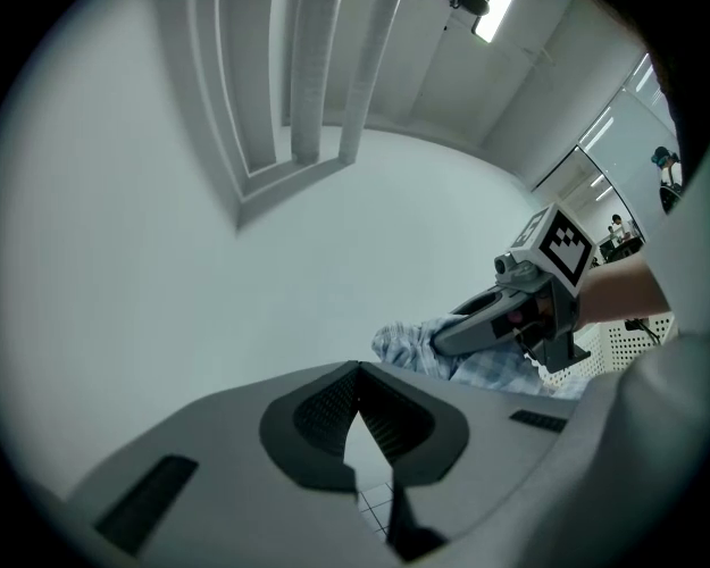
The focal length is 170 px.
From this vantage point, how far off is the spot at pixel x=256, y=260? (in metres) -> 0.519
Is the cloth at x=414, y=340 nearer the camera than the spot at pixel x=350, y=226 is? -> Yes
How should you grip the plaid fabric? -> Pinch a fold gently and lift slowly.
Need depth of the spot at pixel x=308, y=326 from the camera. (in metres) -> 0.476
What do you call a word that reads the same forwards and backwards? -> It is called a palindrome.
Tell me the distance from the camera to the spot at pixel x=308, y=198. (in metres) -> 0.654
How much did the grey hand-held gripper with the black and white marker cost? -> I can't tell its price from the photo.
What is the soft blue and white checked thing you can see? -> It looks like a piece of checked fabric.
